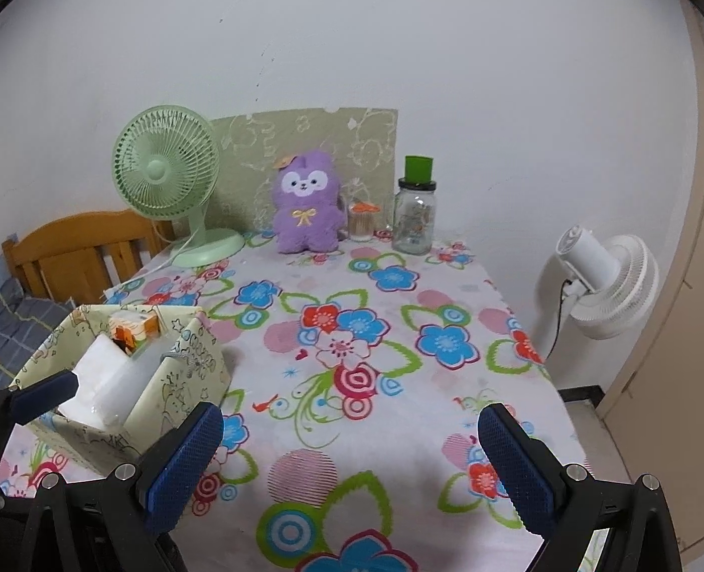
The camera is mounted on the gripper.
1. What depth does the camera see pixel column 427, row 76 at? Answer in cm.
About 53.8 cm from the camera.
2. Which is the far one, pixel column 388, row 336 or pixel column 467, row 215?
Pixel column 467, row 215 sits farther back.
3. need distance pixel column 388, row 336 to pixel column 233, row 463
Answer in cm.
approx 23.2 cm
